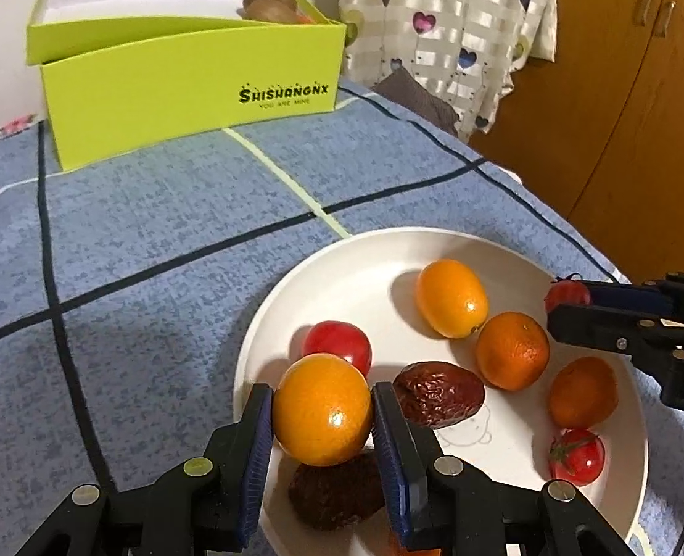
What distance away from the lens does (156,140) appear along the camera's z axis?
0.914ft

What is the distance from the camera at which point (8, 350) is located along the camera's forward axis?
0.13 m

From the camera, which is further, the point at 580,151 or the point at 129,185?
the point at 580,151

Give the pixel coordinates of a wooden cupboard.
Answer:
(662, 59)

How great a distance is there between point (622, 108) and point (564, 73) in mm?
168

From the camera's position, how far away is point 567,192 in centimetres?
84.7

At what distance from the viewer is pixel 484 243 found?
0.20 m

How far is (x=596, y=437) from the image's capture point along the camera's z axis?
0.425ft

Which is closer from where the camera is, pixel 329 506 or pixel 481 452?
pixel 329 506

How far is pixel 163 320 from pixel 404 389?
0.375ft

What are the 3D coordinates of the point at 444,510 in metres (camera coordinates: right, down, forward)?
(0.022, 0.048, 0.067)

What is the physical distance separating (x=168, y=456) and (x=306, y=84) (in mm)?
326

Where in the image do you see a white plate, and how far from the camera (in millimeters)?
[353,258], 184 millimeters

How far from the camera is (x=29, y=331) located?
5.64 inches

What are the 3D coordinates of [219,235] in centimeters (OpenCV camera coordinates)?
(-7.0, -2.5, 21.1)

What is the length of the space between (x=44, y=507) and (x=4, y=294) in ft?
0.41

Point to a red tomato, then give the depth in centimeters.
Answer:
(568, 295), 15.4 centimeters

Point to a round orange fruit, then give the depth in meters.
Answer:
(323,413), 0.100 meters

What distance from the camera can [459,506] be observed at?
0.205ft

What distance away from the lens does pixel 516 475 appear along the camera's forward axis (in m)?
0.14

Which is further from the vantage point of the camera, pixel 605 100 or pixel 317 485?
pixel 605 100

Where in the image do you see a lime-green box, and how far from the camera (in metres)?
(193, 80), 0.261 metres
